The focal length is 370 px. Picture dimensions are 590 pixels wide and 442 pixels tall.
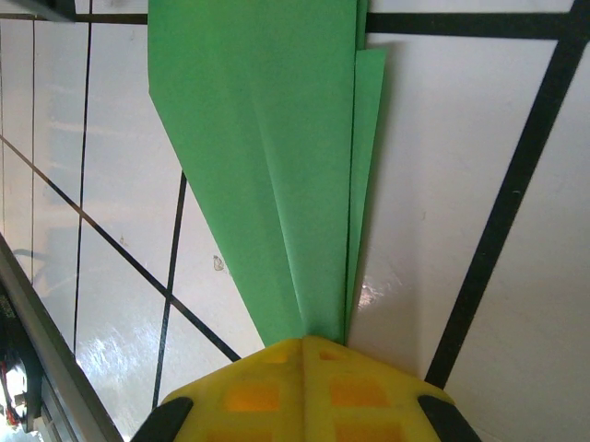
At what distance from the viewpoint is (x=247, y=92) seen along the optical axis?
10.0 cm

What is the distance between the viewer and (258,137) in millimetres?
98

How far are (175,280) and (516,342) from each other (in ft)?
0.376

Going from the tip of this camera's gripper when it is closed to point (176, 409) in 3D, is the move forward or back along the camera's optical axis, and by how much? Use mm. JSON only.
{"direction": "back", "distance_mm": 32}

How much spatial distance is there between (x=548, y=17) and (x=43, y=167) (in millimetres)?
286

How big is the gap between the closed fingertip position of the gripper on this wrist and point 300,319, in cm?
1.0

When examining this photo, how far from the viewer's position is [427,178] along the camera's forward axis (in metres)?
0.072

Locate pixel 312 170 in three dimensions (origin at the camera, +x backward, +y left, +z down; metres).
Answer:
(-0.086, -0.004, -0.013)

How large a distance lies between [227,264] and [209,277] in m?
0.014

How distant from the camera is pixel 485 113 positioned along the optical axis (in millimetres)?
64

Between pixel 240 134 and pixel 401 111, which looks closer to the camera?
pixel 401 111

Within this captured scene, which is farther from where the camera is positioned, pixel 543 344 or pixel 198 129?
pixel 198 129

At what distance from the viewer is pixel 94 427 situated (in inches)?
9.01

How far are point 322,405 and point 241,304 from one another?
57mm

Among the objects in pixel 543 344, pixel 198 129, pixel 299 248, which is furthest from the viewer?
pixel 198 129

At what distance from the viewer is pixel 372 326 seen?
0.272 feet

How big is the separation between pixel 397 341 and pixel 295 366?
0.023m

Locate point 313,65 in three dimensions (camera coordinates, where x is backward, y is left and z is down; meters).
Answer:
(-0.083, -0.004, -0.036)

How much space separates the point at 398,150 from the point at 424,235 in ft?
0.060

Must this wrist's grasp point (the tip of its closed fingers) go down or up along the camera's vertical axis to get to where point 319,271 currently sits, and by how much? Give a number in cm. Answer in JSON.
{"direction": "up", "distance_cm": 2.3}

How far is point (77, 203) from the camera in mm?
207

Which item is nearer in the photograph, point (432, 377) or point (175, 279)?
point (432, 377)

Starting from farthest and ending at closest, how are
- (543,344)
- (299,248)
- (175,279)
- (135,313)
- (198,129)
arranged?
(135,313) > (175,279) > (198,129) > (299,248) > (543,344)

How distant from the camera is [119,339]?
0.596 feet

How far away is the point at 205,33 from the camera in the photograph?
11.1cm

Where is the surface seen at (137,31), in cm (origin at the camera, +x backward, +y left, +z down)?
(-14.5, 6.3, -7.8)

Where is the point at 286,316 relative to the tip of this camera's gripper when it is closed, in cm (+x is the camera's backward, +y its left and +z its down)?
(-0.6, 0.4, -1.0)
